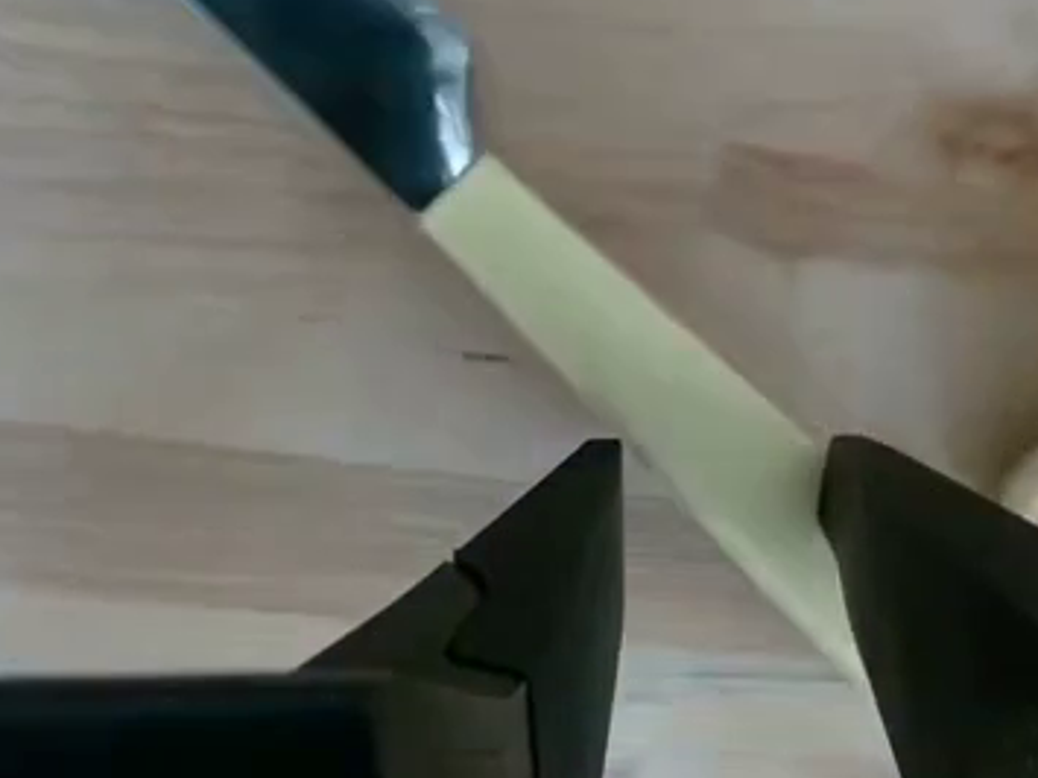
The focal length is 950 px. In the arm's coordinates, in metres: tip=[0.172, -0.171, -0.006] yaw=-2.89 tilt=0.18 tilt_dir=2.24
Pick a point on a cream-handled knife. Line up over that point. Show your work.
Cream-handled knife: pixel (641, 378)
Going straight down, the gripper lands at: (721, 466)
Offset right in the image ≈ -0.009 m
Offset up in the image ≈ 0.012 m
Image right, in the arm's axes = (cos(yaw), sin(yaw)) = (cos(-2.89), sin(-2.89)) = (-0.969, -0.249)
Image up, in the arm's axes = (-sin(yaw), cos(yaw)) = (0.249, -0.969)
Move = offset right × image right + offset up × image up = -0.009 × (-0.969, -0.249) + 0.012 × (0.249, -0.969) = (0.012, -0.009) m
New position = tip + move = (0.172, -0.171) + (0.012, -0.009) = (0.184, -0.180) m
Length of the move = √(0.012² + (-0.009)²) = 0.015 m
Lined up before the move (within 0.02 m)? 0.015 < 0.02, so yes
